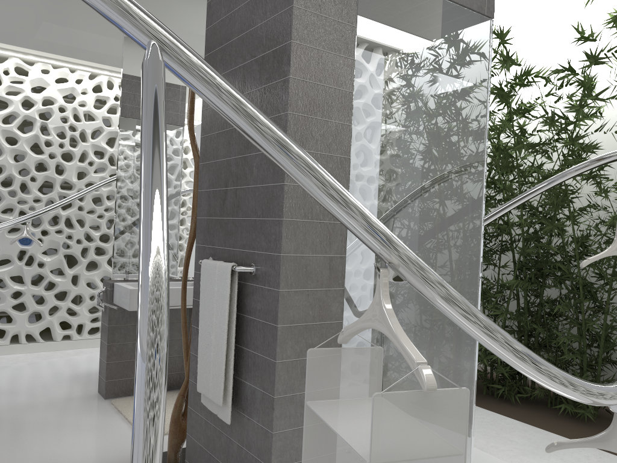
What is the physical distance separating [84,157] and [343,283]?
198 inches

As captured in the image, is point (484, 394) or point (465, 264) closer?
point (465, 264)

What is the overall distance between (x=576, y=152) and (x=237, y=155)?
11.5ft

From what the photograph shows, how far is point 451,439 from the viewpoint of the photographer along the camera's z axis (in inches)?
39.3

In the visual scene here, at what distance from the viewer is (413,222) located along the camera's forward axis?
2.40 meters

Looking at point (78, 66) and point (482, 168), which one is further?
point (78, 66)

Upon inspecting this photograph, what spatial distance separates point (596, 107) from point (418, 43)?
327 cm

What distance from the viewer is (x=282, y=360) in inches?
79.1

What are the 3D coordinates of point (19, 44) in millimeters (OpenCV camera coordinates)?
(-2829, -1826, 5233)

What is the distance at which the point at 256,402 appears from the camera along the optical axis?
2.10 m

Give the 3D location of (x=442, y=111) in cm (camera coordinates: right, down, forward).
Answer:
(62, -56, 249)

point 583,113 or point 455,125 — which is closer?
point 455,125

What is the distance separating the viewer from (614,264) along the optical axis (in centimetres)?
449

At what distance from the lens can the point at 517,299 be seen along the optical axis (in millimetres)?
5224

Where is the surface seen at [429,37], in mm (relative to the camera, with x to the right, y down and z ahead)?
(551, -882, 2425)

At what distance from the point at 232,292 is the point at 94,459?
1.49m

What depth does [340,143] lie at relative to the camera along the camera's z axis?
7.03 ft

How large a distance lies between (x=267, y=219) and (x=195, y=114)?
255 cm

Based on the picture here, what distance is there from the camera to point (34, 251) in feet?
18.7

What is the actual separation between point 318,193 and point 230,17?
1664mm

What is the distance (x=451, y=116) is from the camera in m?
2.52

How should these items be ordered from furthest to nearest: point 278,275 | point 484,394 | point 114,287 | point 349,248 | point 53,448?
point 484,394 → point 114,287 → point 53,448 → point 349,248 → point 278,275

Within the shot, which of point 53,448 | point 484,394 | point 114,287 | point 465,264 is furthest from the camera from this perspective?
point 484,394
